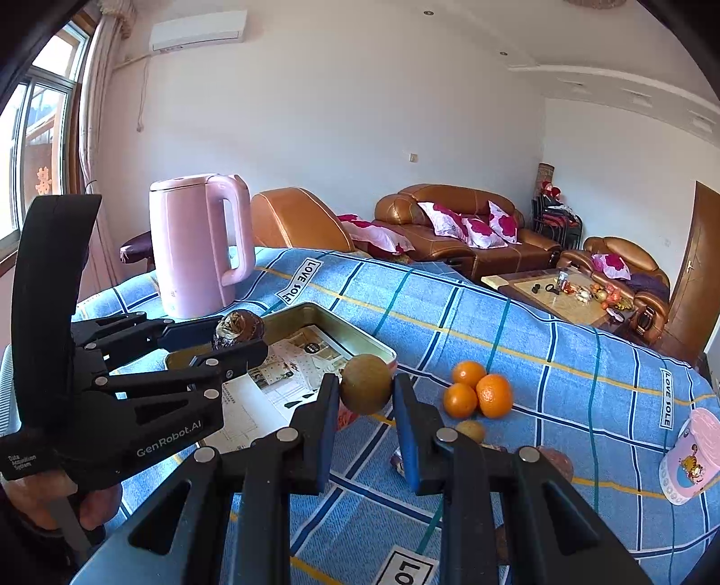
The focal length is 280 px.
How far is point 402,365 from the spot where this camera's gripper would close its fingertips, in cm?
19.9

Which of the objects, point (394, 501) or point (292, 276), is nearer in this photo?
point (394, 501)

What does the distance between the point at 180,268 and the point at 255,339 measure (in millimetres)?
280

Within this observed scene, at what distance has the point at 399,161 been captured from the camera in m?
2.381

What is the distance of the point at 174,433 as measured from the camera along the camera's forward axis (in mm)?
81

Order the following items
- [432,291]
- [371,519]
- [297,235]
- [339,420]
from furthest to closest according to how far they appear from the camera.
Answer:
[297,235]
[432,291]
[339,420]
[371,519]

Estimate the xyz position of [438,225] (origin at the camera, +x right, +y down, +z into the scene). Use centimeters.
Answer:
(61.1, -69.0, 212.7)

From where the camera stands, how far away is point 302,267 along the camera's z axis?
1.494 feet

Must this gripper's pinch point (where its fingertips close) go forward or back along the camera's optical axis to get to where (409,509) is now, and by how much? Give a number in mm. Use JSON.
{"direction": "forward", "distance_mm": 39}

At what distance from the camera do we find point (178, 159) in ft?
5.066

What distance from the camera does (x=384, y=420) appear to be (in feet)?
0.823

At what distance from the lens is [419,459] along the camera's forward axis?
0.070 metres

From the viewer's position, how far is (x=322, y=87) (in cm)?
174.7

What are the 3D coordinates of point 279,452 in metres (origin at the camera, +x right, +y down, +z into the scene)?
(-0.024, 0.040, 0.068)

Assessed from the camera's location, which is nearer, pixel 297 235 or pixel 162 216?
pixel 162 216

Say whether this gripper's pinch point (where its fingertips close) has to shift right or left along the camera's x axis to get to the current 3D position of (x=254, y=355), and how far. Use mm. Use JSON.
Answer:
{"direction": "left", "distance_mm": 69}

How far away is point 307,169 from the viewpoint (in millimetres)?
2070

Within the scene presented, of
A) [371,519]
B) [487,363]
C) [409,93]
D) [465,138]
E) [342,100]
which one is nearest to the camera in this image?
[371,519]

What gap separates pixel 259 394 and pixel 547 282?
1.808m

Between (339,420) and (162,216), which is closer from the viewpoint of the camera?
(339,420)

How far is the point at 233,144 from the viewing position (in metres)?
1.697

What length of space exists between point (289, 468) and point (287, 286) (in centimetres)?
40.0

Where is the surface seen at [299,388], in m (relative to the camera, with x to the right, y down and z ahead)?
(-0.067, 0.082, 0.278)

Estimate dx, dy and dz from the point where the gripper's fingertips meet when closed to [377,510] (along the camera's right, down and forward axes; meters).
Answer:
(0.009, 0.112, 0.038)

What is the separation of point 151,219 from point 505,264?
250.6cm

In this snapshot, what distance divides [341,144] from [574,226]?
313.0 cm

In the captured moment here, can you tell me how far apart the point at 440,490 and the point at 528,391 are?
28.6 cm
